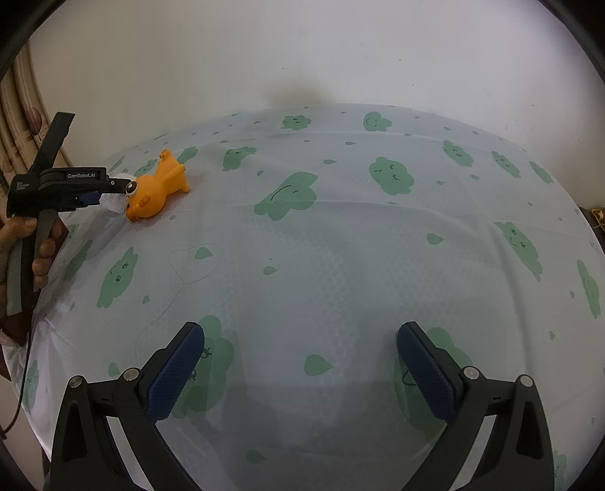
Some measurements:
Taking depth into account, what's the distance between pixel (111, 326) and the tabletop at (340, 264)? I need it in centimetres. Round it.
18
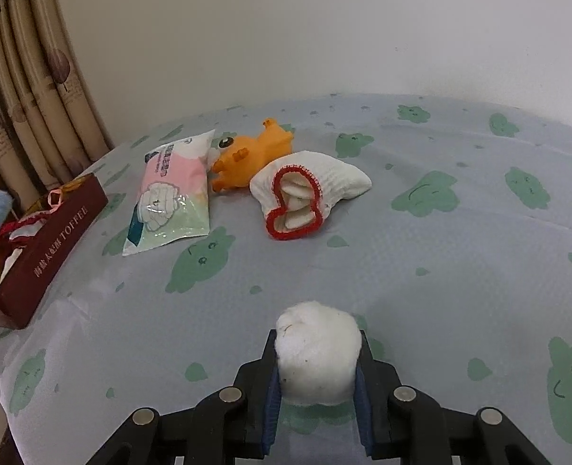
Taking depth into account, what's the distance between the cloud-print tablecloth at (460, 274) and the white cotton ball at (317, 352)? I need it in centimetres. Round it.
10
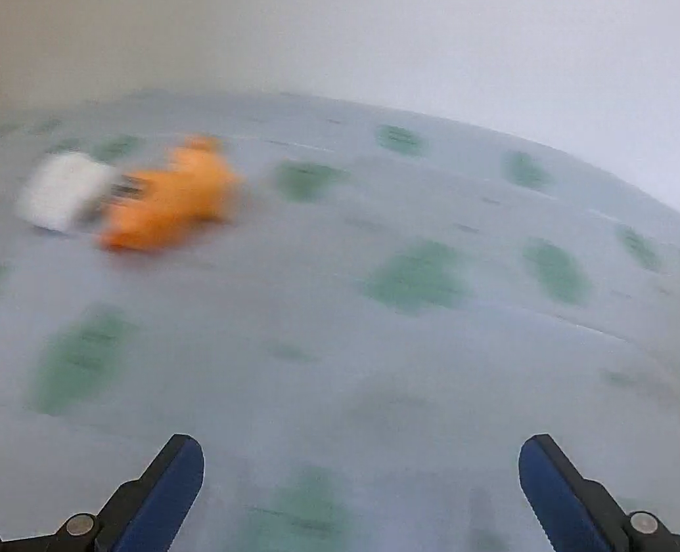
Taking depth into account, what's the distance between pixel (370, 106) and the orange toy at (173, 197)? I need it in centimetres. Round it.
28
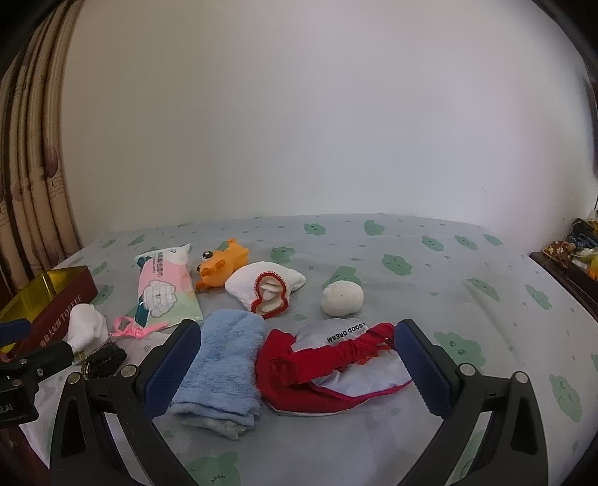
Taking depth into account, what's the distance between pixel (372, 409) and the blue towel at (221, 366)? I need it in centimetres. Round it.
11
